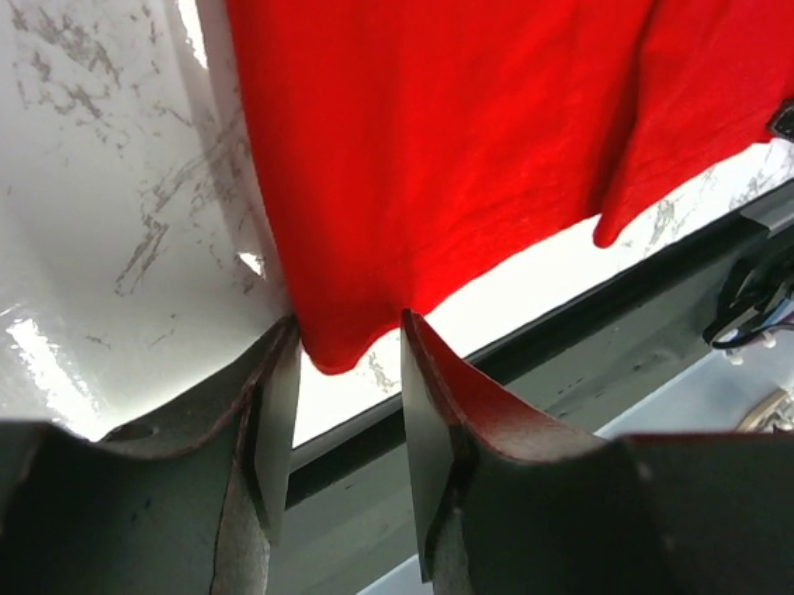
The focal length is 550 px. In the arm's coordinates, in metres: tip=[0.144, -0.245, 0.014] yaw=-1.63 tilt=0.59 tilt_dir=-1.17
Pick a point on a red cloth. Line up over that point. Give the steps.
Red cloth: pixel (457, 89)
Spot straight below the gripper: (344, 327)
Offset right in the picture: about 0.033 m
Offset up in the picture: about 0.059 m
Picture right, in the arm's axes = (cos(yaw), sin(yaw)) = (cos(-1.63), sin(-1.63)) = (-0.059, -0.998)
Picture up, in the arm's axes = (-sin(yaw), cos(yaw)) = (0.998, -0.059)
Move = offset right * picture right + offset up * picture up = 0.033 * (-0.059, -0.998) + 0.059 * (0.998, -0.059) = (0.057, -0.036) m
New position = tip + move = (0.144, -0.245) + (0.057, -0.036) = (0.201, -0.281) m
Length of the move = sqrt(0.057^2 + (-0.036)^2) = 0.067 m
Already lined up (within 0.02 m)? 0.067 >= 0.02, so no
